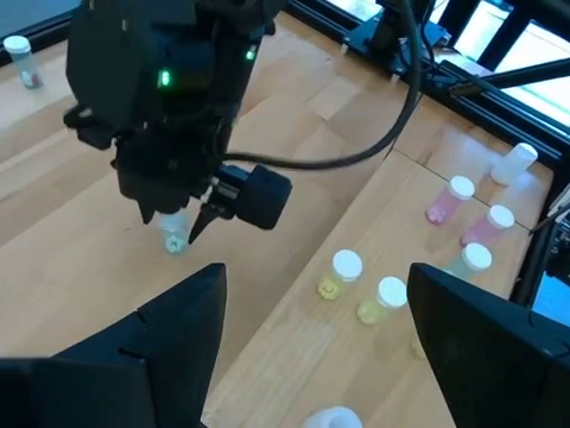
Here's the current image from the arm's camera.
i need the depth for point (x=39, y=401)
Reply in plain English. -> Relative to the camera, point (x=39, y=401) sits at a depth of 0.035 metres.
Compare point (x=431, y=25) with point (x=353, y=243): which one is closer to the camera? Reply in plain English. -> Between point (x=431, y=25) and point (x=353, y=243), the lens is nearest to point (x=353, y=243).
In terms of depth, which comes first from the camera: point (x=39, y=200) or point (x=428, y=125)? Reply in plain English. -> Of point (x=39, y=200) and point (x=428, y=125), the shallower in depth is point (x=39, y=200).
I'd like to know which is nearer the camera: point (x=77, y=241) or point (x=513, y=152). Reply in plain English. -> Depth-wise, of point (x=77, y=241) and point (x=513, y=152), the nearer is point (x=77, y=241).
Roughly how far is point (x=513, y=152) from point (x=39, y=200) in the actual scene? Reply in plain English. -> The Euclidean distance from point (x=513, y=152) to point (x=39, y=200) measures 0.620 metres.
